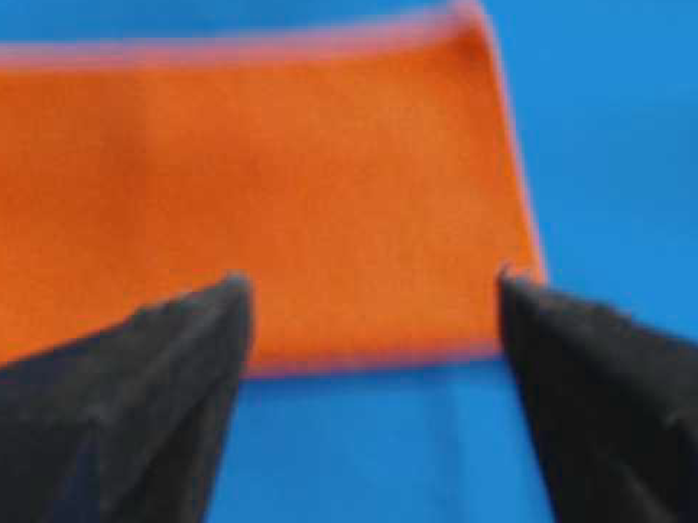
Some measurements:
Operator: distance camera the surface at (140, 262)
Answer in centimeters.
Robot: 35.7 cm
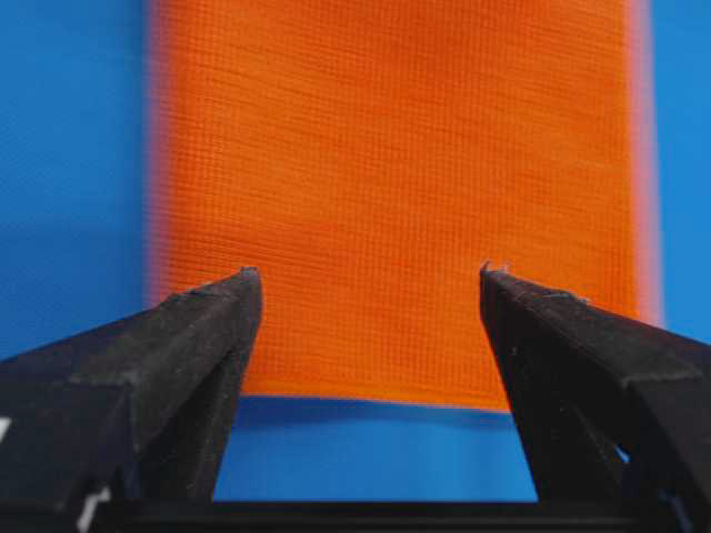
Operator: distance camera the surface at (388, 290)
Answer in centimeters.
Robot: 20.5 cm
